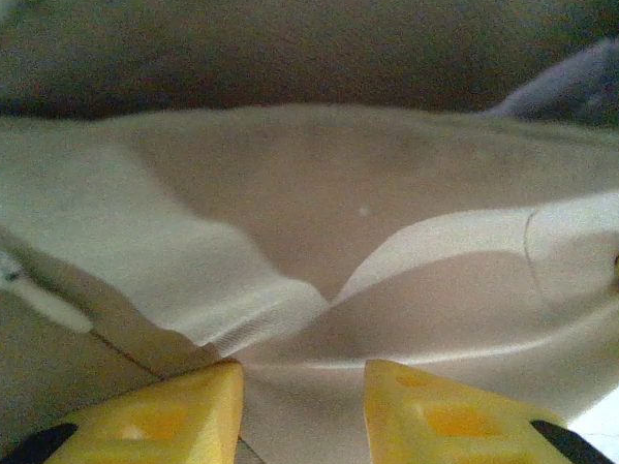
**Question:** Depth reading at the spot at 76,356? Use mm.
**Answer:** 80 mm

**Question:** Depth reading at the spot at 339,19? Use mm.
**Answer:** 70 mm

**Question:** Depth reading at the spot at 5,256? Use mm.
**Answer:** 67 mm

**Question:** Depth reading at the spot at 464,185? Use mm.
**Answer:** 94 mm

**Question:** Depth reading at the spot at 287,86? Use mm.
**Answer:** 72 mm

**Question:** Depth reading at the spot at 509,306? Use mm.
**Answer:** 120 mm

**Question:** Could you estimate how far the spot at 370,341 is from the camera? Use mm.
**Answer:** 105 mm

